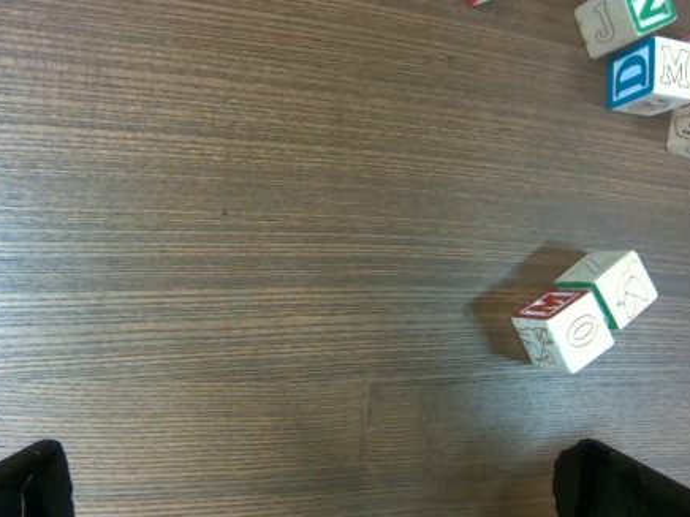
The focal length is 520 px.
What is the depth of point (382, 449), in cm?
24.9
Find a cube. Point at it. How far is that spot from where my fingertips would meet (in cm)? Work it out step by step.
Where the fingertips would meet: at (318, 467), depth ~ 9.5 cm
Cube: at (565, 334), depth ~ 24.3 cm
Forward = object depth - fingertip depth = 24.3 - 9.5 = 14.8 cm
Right of the fingertips ~ 11.6 cm
Down from the fingertips ~ -1.1 cm
Total distance = sqrt(forward**2 + right**2 + down**2) = sqrt(14.8**2 + 11.6**2 + (-1.1)**2) = 18.8 cm
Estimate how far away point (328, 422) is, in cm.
24.2
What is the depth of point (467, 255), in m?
0.26
